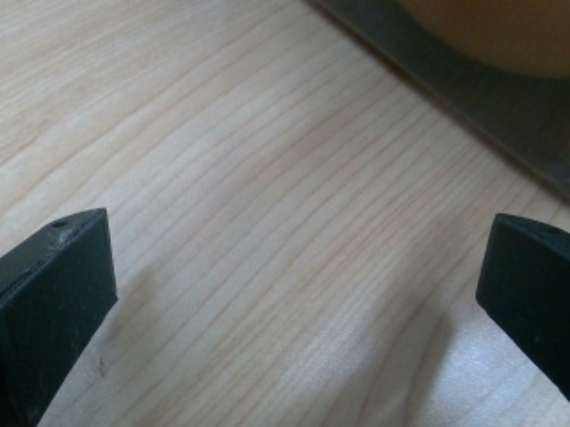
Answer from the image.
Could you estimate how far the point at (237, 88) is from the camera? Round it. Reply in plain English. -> The point at (237, 88) sits about 0.13 m away.
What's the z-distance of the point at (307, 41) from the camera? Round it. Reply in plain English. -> Roughly 0.15 m from the viewpoint.
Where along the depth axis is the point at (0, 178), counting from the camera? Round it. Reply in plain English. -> Close to 0.11 m.
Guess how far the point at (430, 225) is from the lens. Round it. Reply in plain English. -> The depth is 0.12 m.
